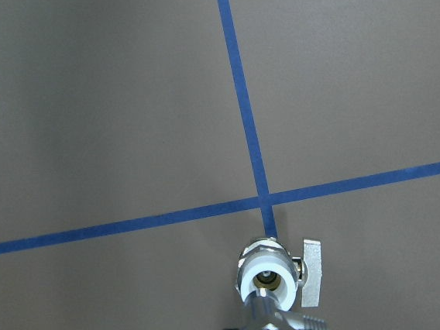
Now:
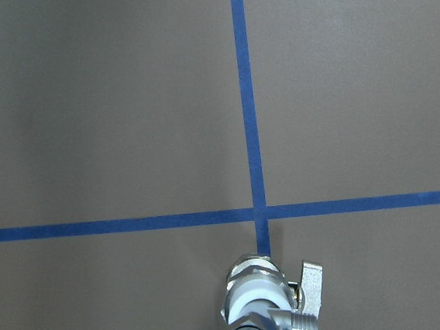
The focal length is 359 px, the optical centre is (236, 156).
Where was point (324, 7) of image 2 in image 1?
[305, 9]
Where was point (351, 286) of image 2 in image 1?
[351, 257]
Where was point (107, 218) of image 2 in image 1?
[131, 217]
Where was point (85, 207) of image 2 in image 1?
[111, 209]
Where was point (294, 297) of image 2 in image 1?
[298, 269]
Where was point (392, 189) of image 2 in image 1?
[381, 168]
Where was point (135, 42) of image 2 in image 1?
[139, 60]
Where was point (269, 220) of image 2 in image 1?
[273, 206]
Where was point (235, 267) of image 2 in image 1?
[245, 249]
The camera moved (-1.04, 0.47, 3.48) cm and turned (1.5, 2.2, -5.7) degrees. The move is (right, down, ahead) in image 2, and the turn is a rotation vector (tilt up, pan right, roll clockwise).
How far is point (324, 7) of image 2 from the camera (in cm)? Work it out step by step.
Match in image 1: (305, 9)
Lens distortion: small
Corrected for the turn = (305, 9) rotated by (-1.5, -2.2, 5.7) degrees = (304, 28)
Shift in y = 28 - 7 = 21 px
Pixels from centre = 28 - 156 = -128 px
Depth = (focal length * move down - pixels from centre * move ahead) / shift = (359 * 0.47 - (-128) * 3.48) / 21 = (168.73 - (-445.44)) / 21 = 614.17 / 21 = 29.2 cm
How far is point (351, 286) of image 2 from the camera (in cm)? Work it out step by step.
Match in image 1: (351, 257)
Lens distortion: small
Corrected for the turn = (351, 257) rotated by (-1.5, -2.2, 5.7) degrees = (326, 276)
Shift in x = 326 - 351 = -25 px
Pixels from centre = 326 - 236 = 90 px
Depth = (focal length * move right - pixels from centre * move ahead) / shift = (359 * (-1.04) - 90 * 3.48) / (-25) = (-373.36 - 313.2) / (-25) = -686.56 / (-25) = 27.5 cm
